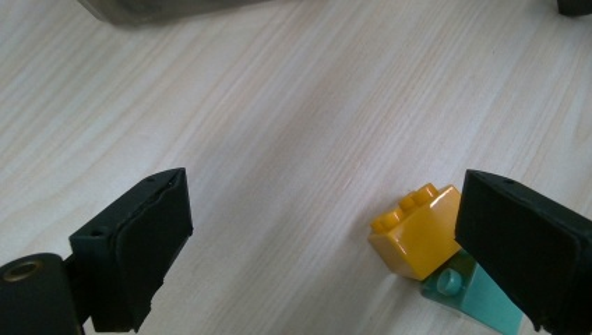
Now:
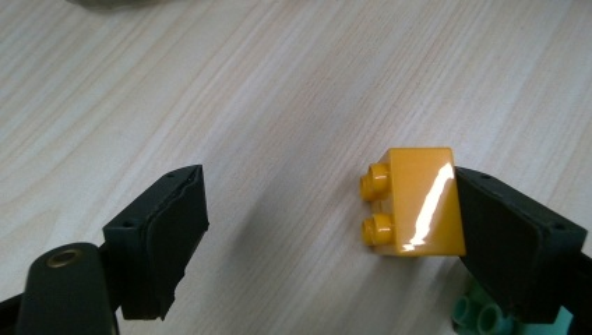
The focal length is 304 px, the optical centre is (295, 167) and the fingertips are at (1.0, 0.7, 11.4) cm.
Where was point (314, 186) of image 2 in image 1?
[317, 185]
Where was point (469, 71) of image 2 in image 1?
[449, 89]
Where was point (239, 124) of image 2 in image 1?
[252, 131]
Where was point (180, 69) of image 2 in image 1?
[200, 81]
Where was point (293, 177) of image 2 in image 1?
[299, 178]
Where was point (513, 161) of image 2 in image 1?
[483, 165]
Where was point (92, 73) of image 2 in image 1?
[121, 84]
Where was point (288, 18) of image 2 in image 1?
[294, 38]
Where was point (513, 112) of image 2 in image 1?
[484, 124]
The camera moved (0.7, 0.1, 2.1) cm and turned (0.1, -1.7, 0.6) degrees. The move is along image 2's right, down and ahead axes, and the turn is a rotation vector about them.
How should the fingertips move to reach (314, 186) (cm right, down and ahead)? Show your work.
Match in image 1: (317, 185)
Lens distortion: small
Without the rotation = (317, 185) rotated by (-0.1, 1.7, -0.6) degrees = (326, 185)
Disparity in x = 326 − 314 = 12 px
Pixels from centre = 326 − 295 = 31 px
Depth = (focal length × move right − pixels from centre × move ahead) / disparity = (304 × 0.7 − 31 × 2.1) / 12 = (212.8 − 65.1) / 12 = 147.7 / 12 = 12.3 cm
Right of the camera = (x − centre x) × depth / focal length = (314 − 295) × 12.3 / 304 = 0.8 cm
Down from the camera = (y − centre y) × depth / focal length = (186 − 167) × 12.3 / 304 = 0.8 cm
From the fingertips = (right, down, depth) − fingertips = (0.8, 0.8, 12.3) − (1.0, 0.7, 11.4) = (-0.2, 0.1, 0.9) cm
Between the fingers? maybe
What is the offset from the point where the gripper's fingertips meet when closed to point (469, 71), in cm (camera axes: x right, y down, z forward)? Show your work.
Match in image 1: (449, 89)
Lens distortion: small
Without the rotation = (449, 89) rotated by (-0.1, 1.7, -0.6) degrees = (460, 87)
Disparity in y = 87 − 71 = 16 px
Pixels from centre = 87 − 167 = -80 px
Depth = (focal length × move down − pixels from centre × move ahead) / disparity = (304 × 0.1 − (-80) × 2.1) / 16 = (30.4 − (-168)) / 16 = 198.4 / 16 = 12.4 cm
Right of the camera = (x − centre x) × depth / focal length = (469 − 295) × 12.4 / 304 = 7.1 cm
Down from the camera = (y − centre y) × depth / focal length = (71 − 167) × 12.4 / 304 = -3.9 cm
From the fingertips = (right, down, depth) − fingertips = (7.1, -3.9, 12.4) − (1.0, 0.7, 11.4) = (6.1, -4.6, 1.0) cm
Between the fingers? no
